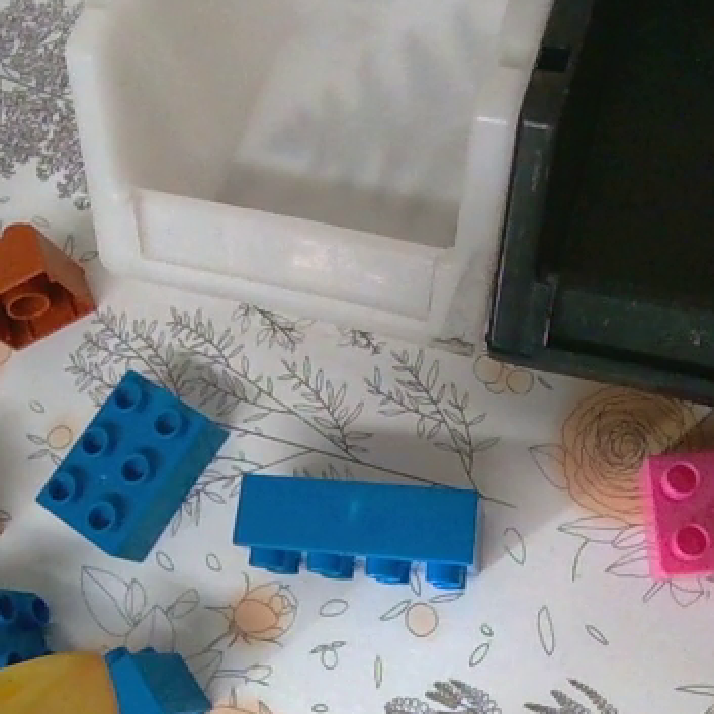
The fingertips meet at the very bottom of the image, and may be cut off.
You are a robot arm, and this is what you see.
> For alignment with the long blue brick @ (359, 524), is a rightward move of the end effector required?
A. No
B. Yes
A
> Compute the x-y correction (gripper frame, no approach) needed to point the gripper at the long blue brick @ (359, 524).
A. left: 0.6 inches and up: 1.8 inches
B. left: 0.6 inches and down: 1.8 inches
B
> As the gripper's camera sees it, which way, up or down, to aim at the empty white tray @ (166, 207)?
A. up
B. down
A
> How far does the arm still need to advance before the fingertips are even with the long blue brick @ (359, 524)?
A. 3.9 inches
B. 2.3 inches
A
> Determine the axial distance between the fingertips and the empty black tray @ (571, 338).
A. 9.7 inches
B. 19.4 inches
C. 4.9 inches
C
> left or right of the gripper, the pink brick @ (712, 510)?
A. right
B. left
A
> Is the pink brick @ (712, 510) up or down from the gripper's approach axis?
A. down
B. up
A
